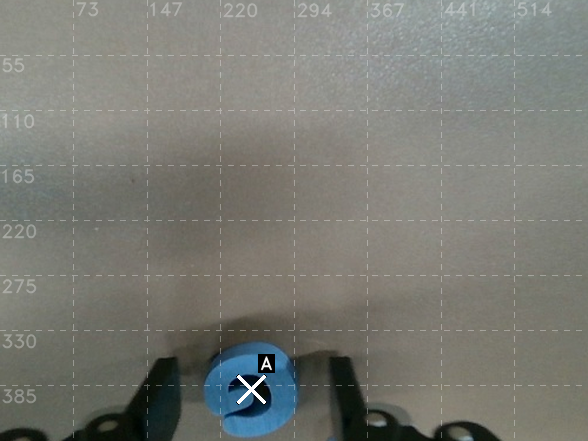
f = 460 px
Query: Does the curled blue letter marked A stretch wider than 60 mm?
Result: No
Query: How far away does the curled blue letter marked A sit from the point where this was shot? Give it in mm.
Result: Roughly 158 mm.
